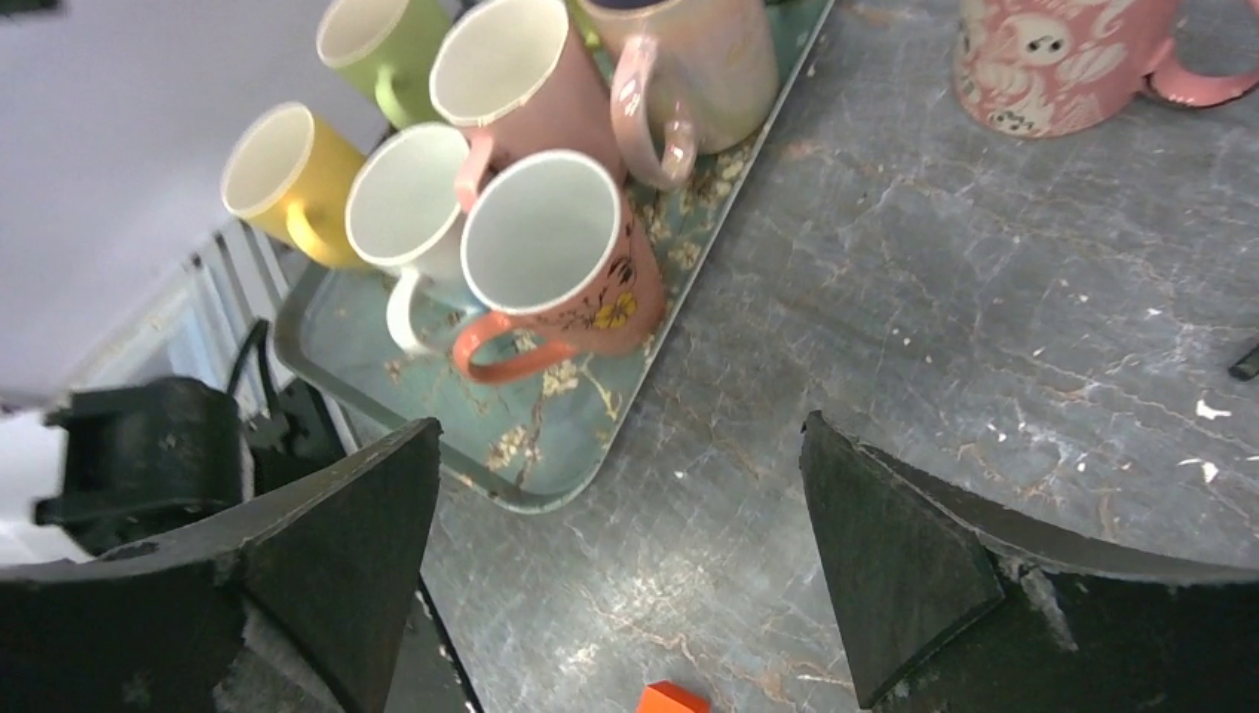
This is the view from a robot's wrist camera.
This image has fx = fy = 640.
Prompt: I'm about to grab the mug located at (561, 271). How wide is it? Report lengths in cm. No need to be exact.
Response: 8 centimetres

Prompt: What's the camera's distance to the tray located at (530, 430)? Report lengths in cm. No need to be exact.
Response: 38 centimetres

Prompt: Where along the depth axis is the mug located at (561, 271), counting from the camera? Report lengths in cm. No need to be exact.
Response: 33 centimetres

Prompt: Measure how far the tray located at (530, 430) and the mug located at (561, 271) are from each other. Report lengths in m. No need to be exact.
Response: 0.10 metres

